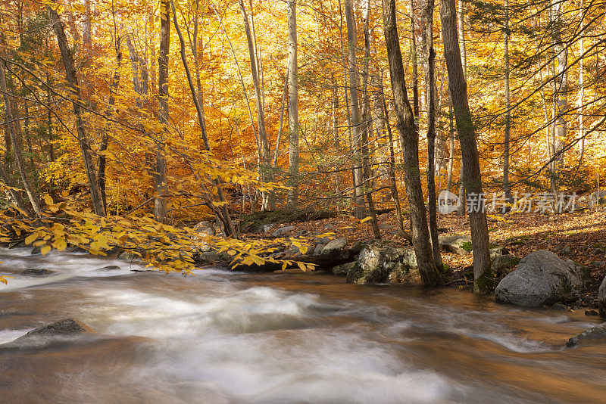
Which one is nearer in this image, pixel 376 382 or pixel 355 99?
pixel 376 382

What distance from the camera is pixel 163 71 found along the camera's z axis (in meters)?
10.5

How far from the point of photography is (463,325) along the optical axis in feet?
19.0

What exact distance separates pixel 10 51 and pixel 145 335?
389 cm

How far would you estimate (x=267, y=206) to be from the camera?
49.9ft

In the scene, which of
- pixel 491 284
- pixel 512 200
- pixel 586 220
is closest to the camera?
pixel 491 284

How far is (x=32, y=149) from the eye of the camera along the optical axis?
16422mm

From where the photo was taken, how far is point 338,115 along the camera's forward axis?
1681 centimetres

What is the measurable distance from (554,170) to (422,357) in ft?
14.8

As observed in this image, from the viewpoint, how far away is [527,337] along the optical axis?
5.22 meters

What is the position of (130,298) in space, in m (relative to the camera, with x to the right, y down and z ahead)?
(-3.08, 1.73, 7.14)

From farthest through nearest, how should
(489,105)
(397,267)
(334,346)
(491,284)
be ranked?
(489,105) → (397,267) → (491,284) → (334,346)

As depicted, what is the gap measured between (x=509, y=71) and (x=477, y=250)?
117 inches

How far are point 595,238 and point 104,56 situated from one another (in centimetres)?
1261

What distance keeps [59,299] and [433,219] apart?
6.75 m

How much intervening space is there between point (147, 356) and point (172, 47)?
1827 cm

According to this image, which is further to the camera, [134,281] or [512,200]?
[512,200]

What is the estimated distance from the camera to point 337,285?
27.7ft

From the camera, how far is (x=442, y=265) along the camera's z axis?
24.9ft

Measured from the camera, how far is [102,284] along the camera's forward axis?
835 cm

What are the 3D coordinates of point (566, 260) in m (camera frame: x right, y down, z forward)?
(4.51, 1.01, 6.83)

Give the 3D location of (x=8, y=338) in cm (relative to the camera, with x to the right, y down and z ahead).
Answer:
(-356, 165, 483)

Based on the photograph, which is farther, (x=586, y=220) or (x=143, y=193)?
(x=143, y=193)
